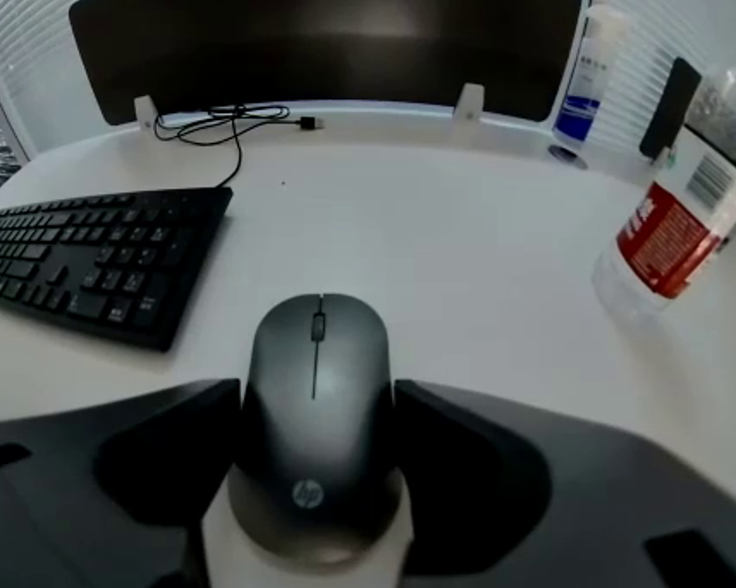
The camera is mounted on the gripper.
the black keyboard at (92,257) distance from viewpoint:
12 cm
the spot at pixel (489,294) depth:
16 cm
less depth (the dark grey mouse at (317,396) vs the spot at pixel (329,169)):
the dark grey mouse at (317,396)
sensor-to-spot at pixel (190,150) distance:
24 cm
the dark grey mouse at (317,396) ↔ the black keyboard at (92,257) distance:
18 cm
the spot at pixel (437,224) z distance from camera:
20 cm
